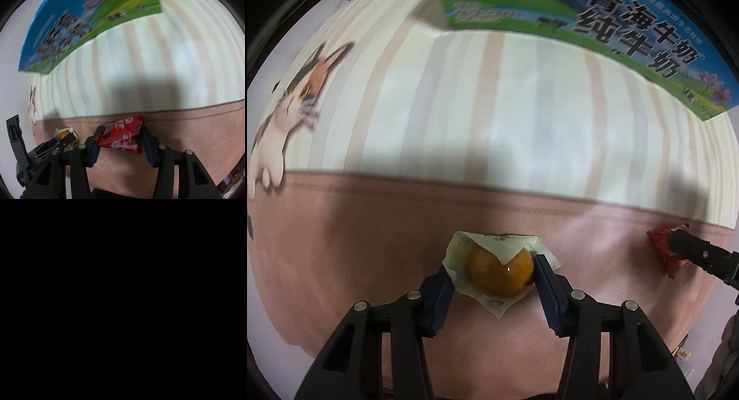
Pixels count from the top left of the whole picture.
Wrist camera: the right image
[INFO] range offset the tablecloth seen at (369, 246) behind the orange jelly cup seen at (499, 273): 2.1cm
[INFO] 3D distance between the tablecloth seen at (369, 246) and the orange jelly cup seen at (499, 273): 9.5cm
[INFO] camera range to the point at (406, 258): 11.6cm
